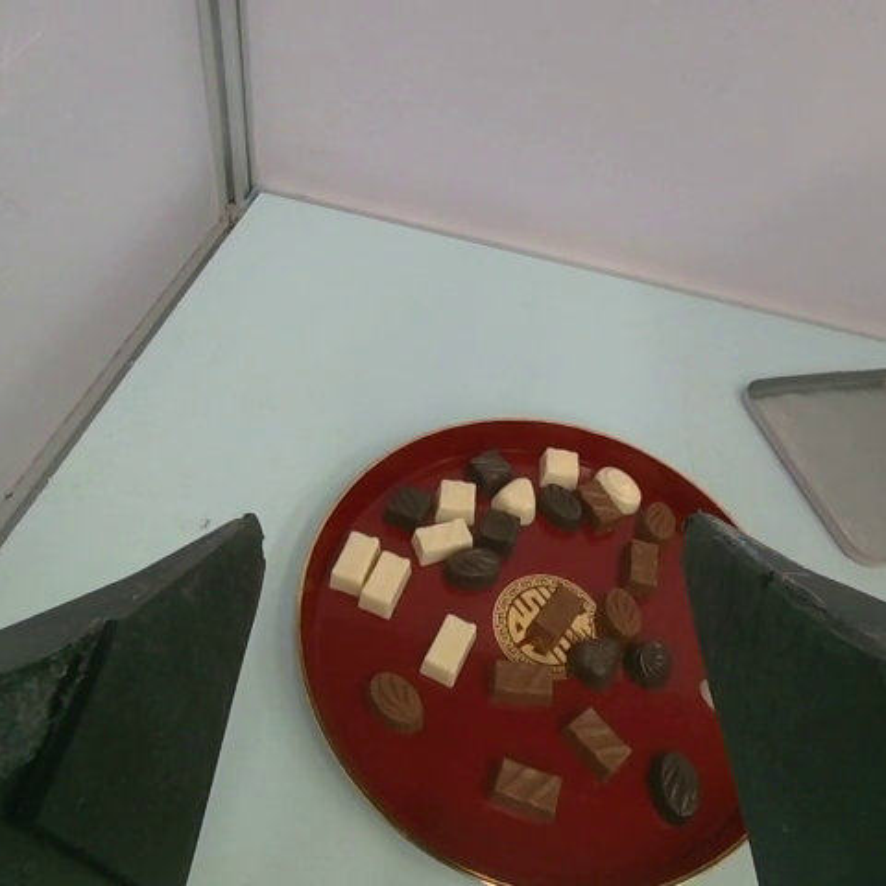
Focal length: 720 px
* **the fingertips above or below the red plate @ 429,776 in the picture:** above
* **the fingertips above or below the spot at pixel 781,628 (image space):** above
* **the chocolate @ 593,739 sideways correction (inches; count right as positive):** +2.5
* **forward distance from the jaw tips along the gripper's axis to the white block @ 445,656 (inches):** 3.4
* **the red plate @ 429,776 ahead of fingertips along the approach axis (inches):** 1.0
